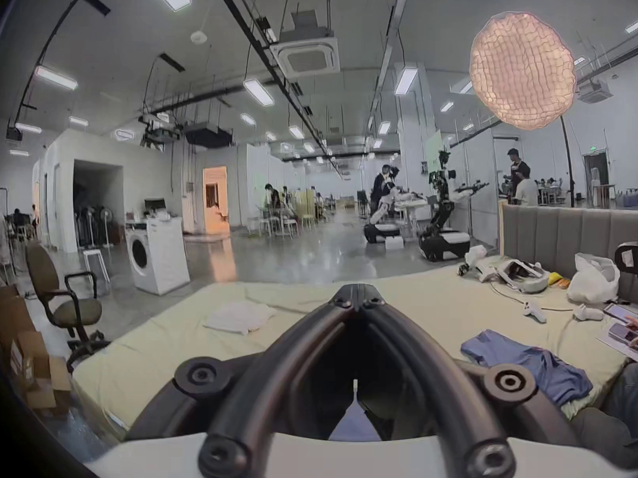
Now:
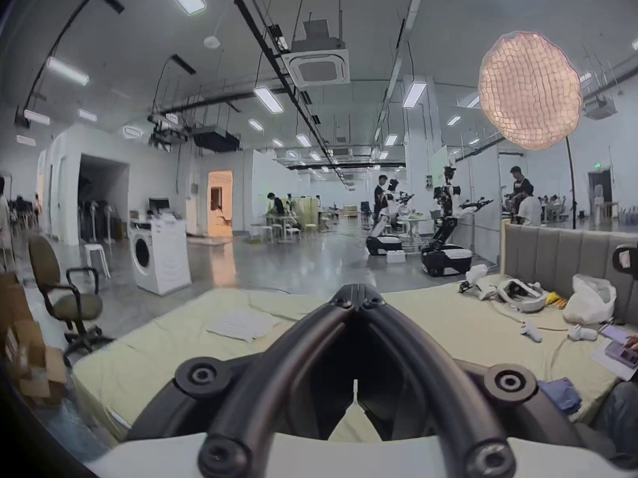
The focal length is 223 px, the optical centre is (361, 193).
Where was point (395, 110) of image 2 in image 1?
[388, 98]
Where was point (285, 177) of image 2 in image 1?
[280, 169]
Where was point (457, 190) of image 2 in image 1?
[452, 174]
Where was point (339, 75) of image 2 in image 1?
[328, 64]
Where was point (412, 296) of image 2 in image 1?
[412, 281]
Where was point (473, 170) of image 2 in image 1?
[468, 154]
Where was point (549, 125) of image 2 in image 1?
[543, 105]
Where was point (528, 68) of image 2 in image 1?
[520, 47]
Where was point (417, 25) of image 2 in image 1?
[406, 12]
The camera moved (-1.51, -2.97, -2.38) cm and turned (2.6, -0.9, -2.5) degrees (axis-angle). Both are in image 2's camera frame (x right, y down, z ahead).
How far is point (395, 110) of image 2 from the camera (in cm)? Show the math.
In image 1: (388, 98)
Lens distortion: small
Corrected for the turn = (388, 98) rotated by (-2.6, 0.9, 2.5) degrees = (395, 111)
Parallax in y = 111 - 110 = 1 px, too small to triangulate
Estimated depth: about 731.8 cm
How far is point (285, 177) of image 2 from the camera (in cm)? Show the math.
In image 1: (280, 169)
Lens distortion: small
Corrected for the turn = (280, 169) rotated by (-2.6, 0.9, 2.5) degrees = (285, 176)
Parallax in y = 176 - 177 = -1 px, too small to triangulate
Estimated depth: about 758.9 cm
